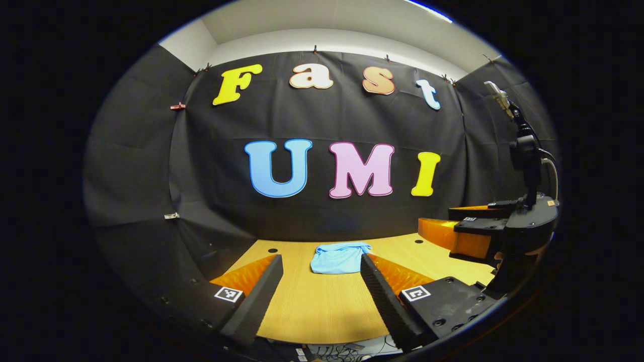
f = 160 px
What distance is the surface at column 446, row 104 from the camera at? Looks like 76.1 cm.
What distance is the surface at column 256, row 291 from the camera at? Looks like 7.4 cm.
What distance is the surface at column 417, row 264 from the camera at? Looks like 56.1 cm.
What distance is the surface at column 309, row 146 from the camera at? Looks like 75.7 cm.
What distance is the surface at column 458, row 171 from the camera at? Looks like 83.6 cm.
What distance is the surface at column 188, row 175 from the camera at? Looks like 68.2 cm.
